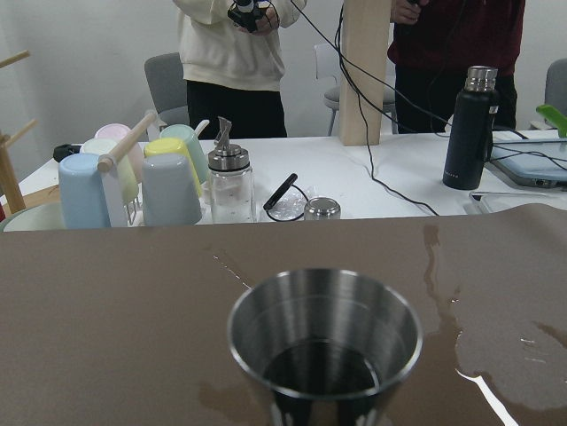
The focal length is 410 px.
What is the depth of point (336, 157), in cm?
98.8
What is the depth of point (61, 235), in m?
0.458
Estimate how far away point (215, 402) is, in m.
0.265
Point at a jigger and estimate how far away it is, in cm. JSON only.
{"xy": [325, 342], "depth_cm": 23.2}
